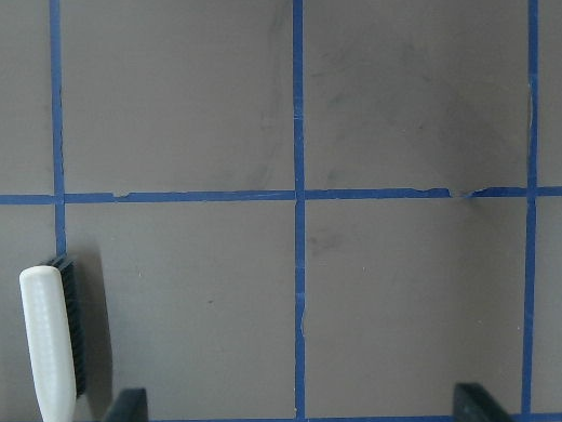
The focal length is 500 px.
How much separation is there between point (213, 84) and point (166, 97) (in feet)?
0.159

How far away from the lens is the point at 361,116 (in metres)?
0.507

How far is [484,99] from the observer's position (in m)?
0.510

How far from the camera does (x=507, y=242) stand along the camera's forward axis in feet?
1.705

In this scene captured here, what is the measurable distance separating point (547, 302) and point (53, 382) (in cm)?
49.5

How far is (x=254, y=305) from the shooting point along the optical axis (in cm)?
51.4

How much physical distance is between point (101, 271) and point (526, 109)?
0.463 m

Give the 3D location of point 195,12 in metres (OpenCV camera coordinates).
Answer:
(-0.085, -0.197, 0.494)

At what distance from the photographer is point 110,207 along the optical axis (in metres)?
0.503

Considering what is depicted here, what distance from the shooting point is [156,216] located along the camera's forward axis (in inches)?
19.89

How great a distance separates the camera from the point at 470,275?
0.520 meters

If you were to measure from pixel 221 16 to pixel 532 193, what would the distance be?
0.362 metres

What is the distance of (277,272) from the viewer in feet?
1.684

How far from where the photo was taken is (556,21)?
0.508 metres

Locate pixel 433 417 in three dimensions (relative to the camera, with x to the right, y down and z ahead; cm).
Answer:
(16.0, 21.6, 52.7)

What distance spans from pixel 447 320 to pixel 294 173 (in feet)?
0.722

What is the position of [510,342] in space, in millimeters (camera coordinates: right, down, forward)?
(238, 137, 526)

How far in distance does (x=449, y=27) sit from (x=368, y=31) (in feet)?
0.267
